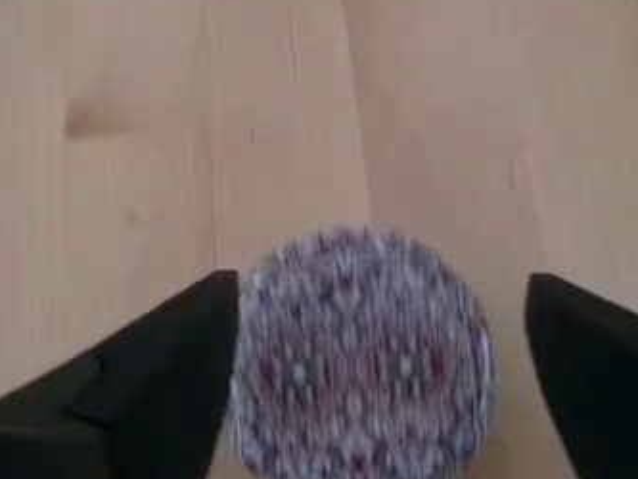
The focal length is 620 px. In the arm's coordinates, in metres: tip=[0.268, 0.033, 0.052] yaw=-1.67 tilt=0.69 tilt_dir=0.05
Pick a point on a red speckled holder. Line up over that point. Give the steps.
Red speckled holder: at (363, 370)
Going straight down, the gripper lands at: (394, 315)
Gap right in the image: about -0.006 m
Gap up in the image: about -0.011 m
Image right, in the arm's axes = (cos(yaw), sin(yaw)) = (cos(-1.67), sin(-1.67)) = (-0.099, -0.995)
Image up, in the arm's axes = (-sin(yaw), cos(yaw)) = (0.995, -0.099)
Move = gap right * image right + gap up * image up = -0.006 * (-0.099, -0.995) + (-0.011) * (0.995, -0.099) = (-0.010, 0.007) m
Goal = tip + move = (0.268, 0.033) + (-0.010, 0.007) = (0.258, 0.040) m
Length of the move = sqrt((-0.010)^2 + 0.007^2) = 0.012 m
Already lined up (within 0.02 m)? 0.012 < 0.02, so yes
